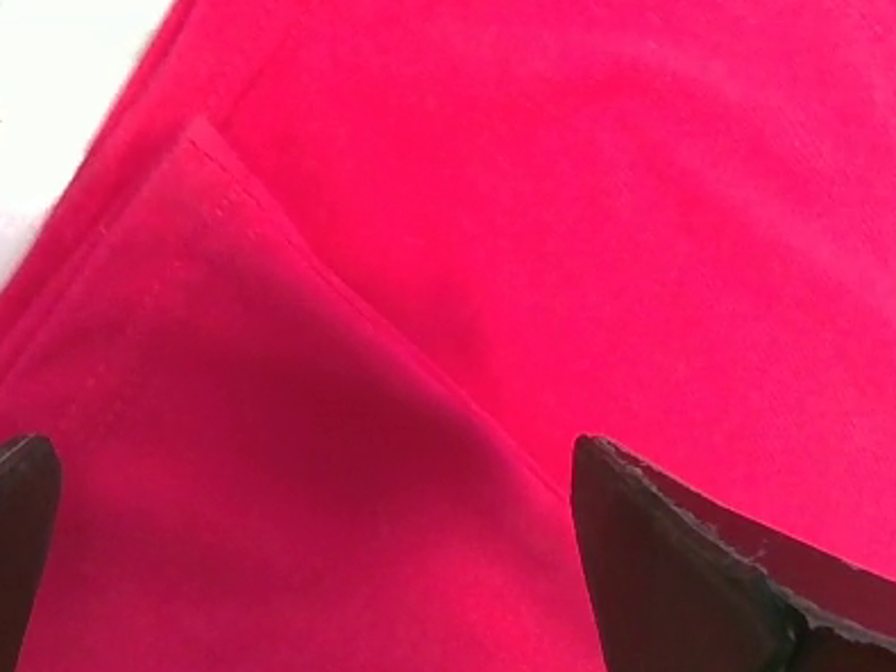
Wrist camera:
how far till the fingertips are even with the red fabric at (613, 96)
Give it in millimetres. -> about 80 millimetres
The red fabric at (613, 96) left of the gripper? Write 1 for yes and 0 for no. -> 0
